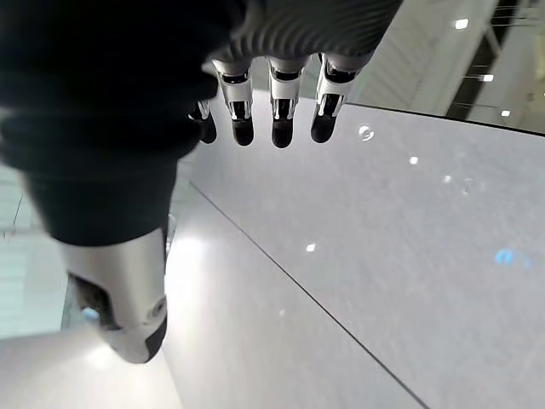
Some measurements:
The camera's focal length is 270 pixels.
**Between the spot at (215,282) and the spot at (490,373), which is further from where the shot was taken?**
the spot at (215,282)

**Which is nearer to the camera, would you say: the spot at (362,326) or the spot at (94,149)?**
the spot at (94,149)

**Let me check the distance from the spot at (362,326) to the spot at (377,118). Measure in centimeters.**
around 44.8 cm

